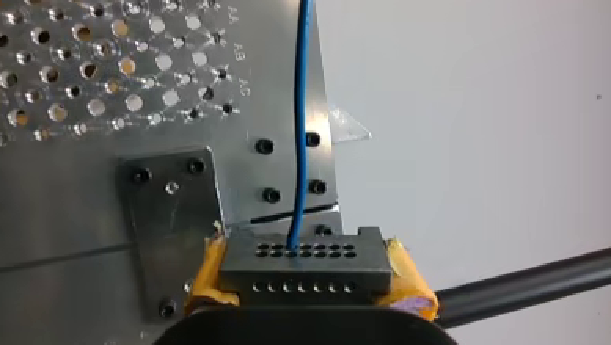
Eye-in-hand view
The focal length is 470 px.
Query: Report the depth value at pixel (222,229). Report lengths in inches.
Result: ~11.0 in
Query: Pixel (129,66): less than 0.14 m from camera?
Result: No
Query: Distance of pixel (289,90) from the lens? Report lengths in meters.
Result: ~0.287 m
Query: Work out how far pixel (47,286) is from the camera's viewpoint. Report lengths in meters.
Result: ~0.263 m
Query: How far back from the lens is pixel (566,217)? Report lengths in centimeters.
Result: ~38.6 cm
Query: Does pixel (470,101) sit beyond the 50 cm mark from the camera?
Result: No
